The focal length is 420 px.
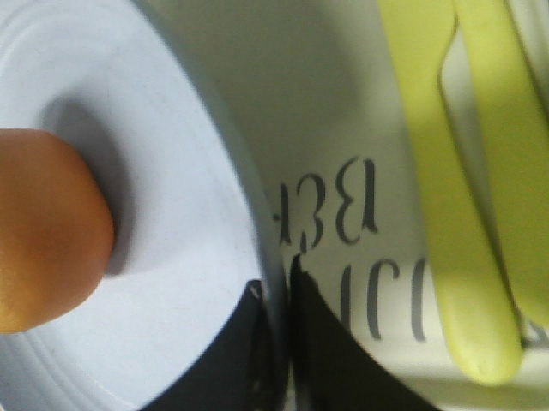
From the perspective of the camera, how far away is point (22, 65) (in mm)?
171

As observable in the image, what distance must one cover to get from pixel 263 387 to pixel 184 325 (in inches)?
3.64

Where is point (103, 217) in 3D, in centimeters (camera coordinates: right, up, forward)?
(-6.3, -0.8, 15.9)

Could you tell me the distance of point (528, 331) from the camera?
126mm

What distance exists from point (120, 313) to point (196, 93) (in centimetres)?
10.5

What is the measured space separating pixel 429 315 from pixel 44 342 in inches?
6.77

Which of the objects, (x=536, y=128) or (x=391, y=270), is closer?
(x=536, y=128)

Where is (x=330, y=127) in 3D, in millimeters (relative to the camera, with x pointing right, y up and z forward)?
(22, 26, 159)

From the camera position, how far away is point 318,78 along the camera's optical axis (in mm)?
159

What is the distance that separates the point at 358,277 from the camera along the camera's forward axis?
0.162m

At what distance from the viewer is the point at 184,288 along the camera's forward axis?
0.150 metres

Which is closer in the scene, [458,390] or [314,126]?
[458,390]

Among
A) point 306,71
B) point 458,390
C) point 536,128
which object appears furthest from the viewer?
point 306,71

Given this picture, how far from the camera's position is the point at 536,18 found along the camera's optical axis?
0.364 feet

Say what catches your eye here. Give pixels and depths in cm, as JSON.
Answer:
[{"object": "orange", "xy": [42, 231], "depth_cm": 13.9}, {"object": "tray", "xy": [344, 104], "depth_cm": 15.4}]

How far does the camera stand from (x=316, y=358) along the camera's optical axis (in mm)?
75

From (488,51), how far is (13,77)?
0.584 ft

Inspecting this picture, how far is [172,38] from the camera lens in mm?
119
